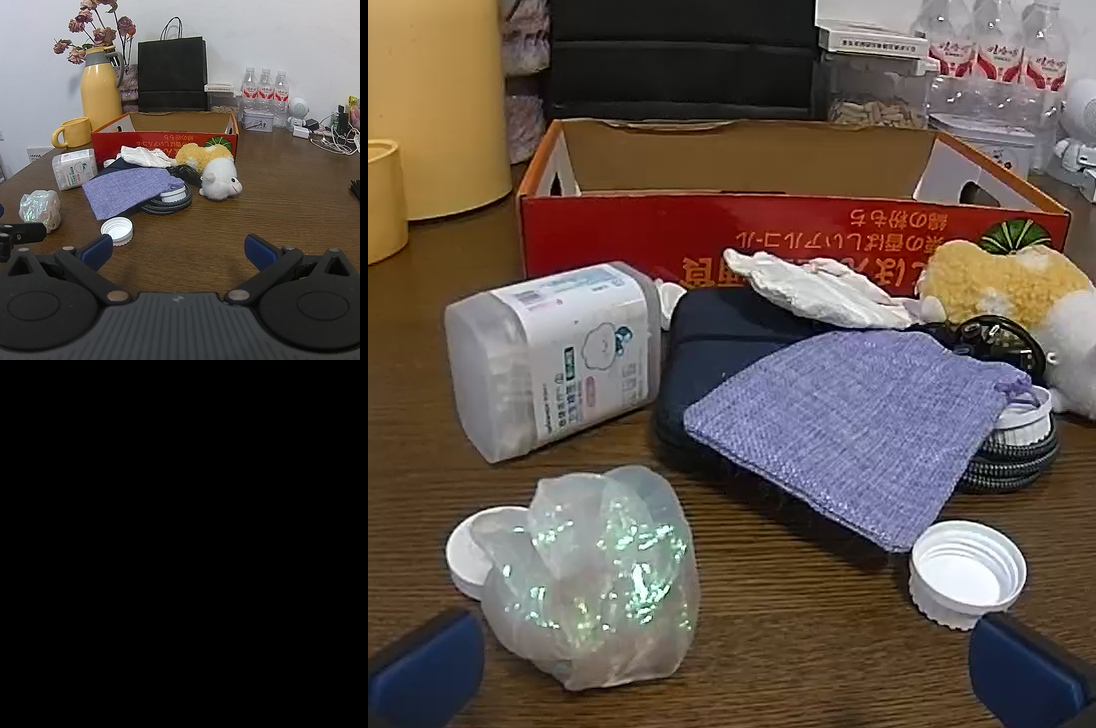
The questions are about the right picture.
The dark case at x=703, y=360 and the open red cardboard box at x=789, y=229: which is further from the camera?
The open red cardboard box.
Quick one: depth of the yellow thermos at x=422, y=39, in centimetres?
47.6 centimetres.
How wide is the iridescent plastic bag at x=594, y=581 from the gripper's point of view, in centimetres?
5.9 centimetres.
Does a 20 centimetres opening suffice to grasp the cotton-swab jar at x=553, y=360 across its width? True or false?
True.
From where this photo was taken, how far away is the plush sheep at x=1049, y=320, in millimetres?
361 millimetres.
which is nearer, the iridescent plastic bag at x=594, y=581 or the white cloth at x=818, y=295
The iridescent plastic bag.
